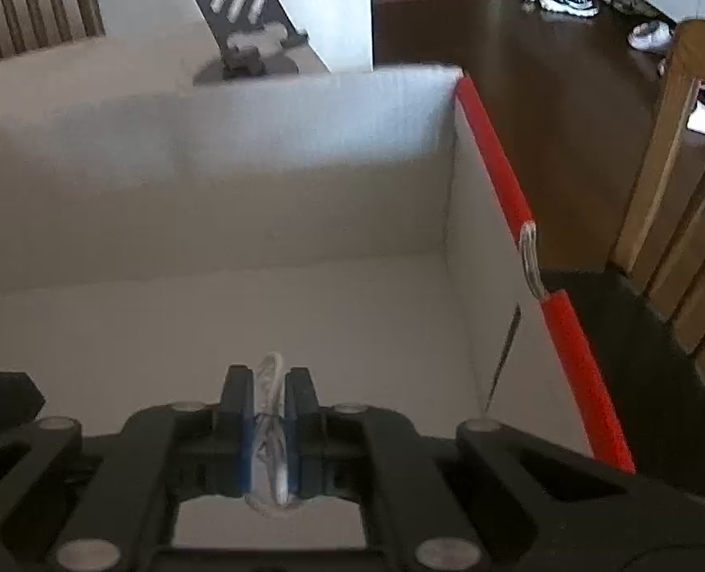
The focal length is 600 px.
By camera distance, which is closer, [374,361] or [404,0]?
[374,361]

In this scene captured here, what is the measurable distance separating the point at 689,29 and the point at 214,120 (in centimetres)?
50.9

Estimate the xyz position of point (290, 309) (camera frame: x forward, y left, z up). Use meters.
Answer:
(0.301, 0.031, -0.012)

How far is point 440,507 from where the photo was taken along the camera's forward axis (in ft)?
0.230

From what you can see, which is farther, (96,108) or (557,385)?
(96,108)

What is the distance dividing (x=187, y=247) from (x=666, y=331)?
23.22 inches

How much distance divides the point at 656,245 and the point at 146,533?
1.478 meters

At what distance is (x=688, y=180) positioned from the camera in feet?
5.011

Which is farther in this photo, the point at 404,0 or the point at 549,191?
the point at 404,0

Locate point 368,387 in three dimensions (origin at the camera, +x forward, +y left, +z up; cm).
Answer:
(27.1, -0.7, -4.5)

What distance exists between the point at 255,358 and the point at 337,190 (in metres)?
0.088

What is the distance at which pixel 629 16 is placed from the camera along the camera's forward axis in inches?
84.70

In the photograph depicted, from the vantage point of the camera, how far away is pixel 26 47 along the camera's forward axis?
1032 millimetres

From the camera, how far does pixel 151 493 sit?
7.0cm

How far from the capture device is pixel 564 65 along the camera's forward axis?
1.915 metres

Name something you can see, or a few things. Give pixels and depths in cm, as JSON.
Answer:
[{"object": "open white cardboard box", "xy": [203, 170], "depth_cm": 26.7}]

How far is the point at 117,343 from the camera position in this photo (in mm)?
287

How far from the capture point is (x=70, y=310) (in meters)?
0.300
